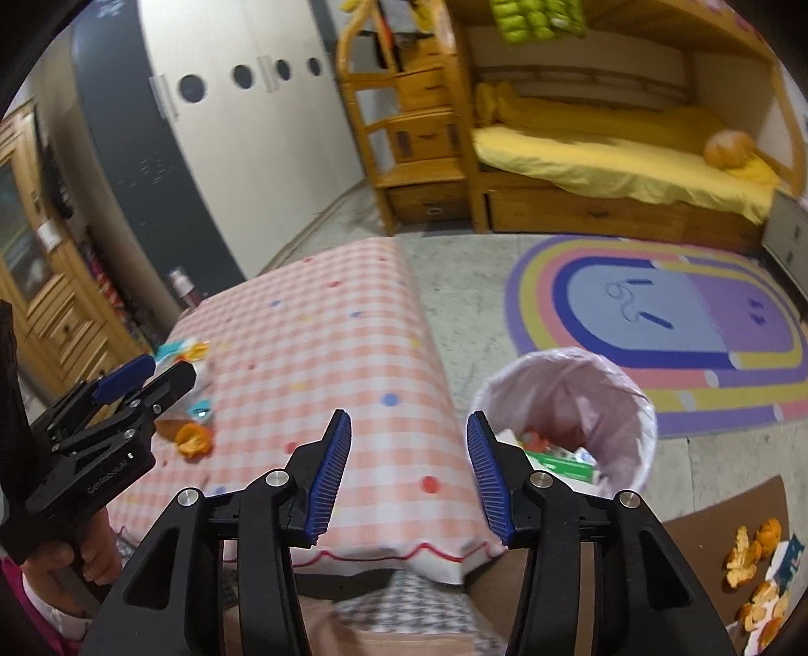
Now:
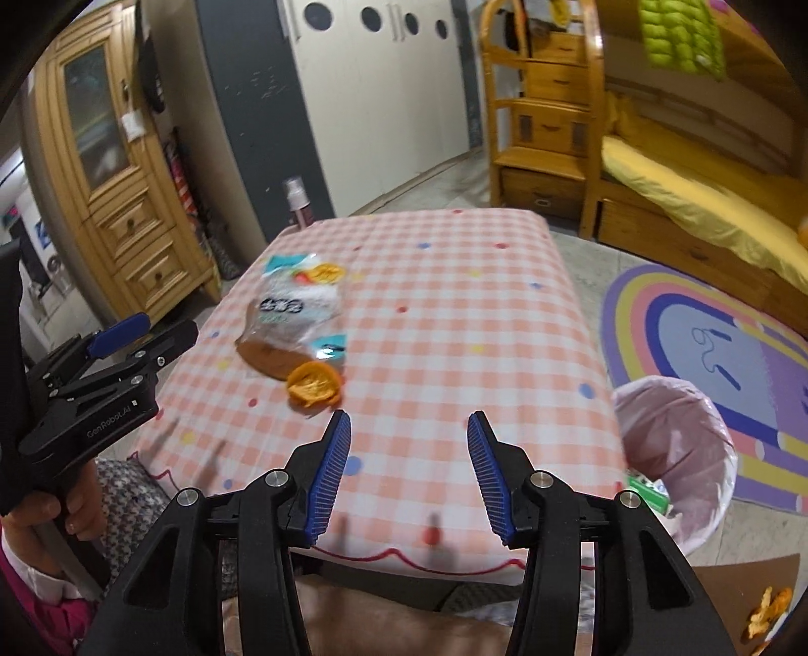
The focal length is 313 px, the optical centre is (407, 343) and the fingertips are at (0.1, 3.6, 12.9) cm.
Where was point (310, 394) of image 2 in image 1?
[191, 448]
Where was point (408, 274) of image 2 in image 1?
[260, 334]
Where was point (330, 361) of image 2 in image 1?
[201, 421]
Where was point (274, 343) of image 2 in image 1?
[166, 416]
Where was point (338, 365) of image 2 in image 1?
[207, 422]
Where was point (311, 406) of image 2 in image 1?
[193, 457]
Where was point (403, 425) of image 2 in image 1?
[248, 458]
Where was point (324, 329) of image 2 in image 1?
[200, 397]
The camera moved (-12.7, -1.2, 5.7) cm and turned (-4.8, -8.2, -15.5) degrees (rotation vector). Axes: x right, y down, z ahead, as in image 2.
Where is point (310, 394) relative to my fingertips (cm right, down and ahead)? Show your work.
In image 1: (191, 448)
Lens distortion: too large to triangulate
Depth by eye ≈ 23.0 cm
Right of the camera ≈ -7.5 cm
Down from the camera ≈ 4.0 cm
Offset = (right, down, depth) - fingertips = (-7.5, 4.0, 23.0) - (0.1, 3.6, 12.9) = (-7.6, 0.4, 10.1) cm
Would closing now pinch that exact spot? no
